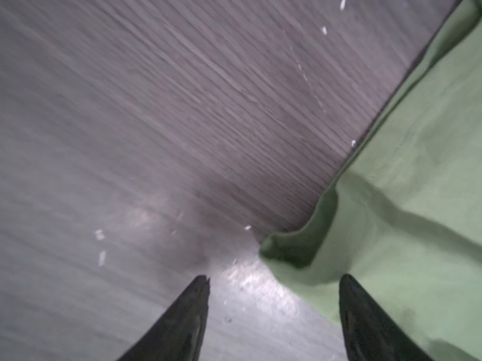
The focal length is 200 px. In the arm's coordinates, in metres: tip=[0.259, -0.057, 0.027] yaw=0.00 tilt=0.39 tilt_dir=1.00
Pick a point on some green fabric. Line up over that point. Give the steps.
Green fabric: pixel (432, 218)
Where the gripper would land: (260, 267)
Error right in the image ≈ 0.102 m
Error up in the image ≈ 0.022 m
Image right, in the arm's axes = (cos(yaw), sin(yaw)) = (cos(0.00), sin(0.00)) = (1.000, 0.000)
Image up, in the arm's axes = (-sin(yaw), cos(yaw)) = (0.000, 1.000)
Move = error right × image right + error up × image up = 0.102 × (1.000, 0.000) + 0.022 × (0.000, 1.000) = (0.102, 0.022) m
New position = tip + move = (0.259, -0.057) + (0.102, 0.022) = (0.361, -0.035) m
Length of the move = √(0.102² + 0.022²) = 0.104 m
Lined up before moving (within 0.02 m)? 0.104 ≥ 0.02, so no
